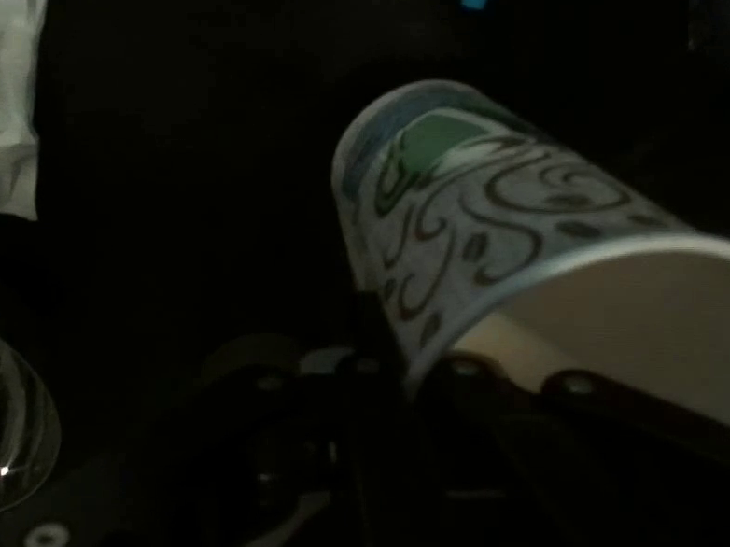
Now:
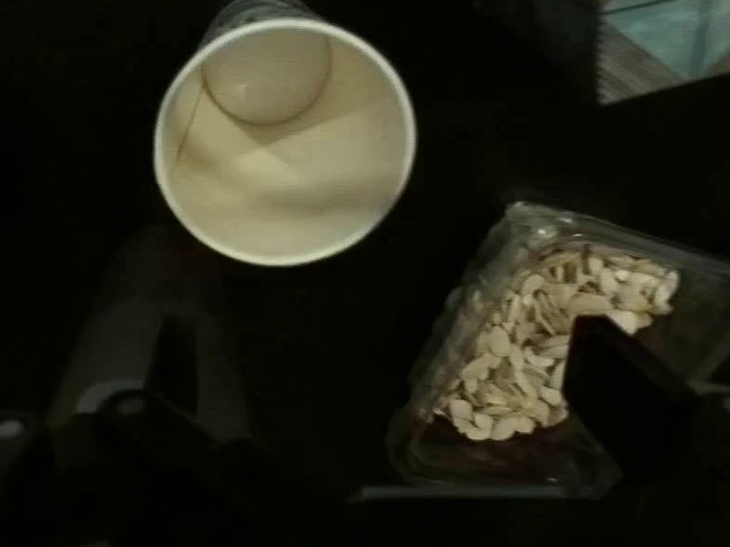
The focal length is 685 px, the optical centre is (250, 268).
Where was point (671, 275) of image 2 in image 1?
out of view
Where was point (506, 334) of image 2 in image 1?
hidden
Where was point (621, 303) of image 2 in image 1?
out of view
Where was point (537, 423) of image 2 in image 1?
out of view
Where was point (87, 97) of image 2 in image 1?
[158, 200]
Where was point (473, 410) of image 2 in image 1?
hidden
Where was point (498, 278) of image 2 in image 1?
hidden
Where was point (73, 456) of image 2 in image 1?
on the gripper
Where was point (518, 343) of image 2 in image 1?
hidden
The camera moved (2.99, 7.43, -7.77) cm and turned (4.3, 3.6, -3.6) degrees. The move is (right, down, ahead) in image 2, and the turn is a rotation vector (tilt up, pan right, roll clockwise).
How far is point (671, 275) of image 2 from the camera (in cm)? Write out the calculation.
In image 1: out of view, so can't triangulate
Depth by eye ≈ 36.2 cm
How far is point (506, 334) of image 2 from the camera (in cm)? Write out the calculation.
In image 1: hidden, so can't triangulate
Depth by eye ≈ 38.7 cm
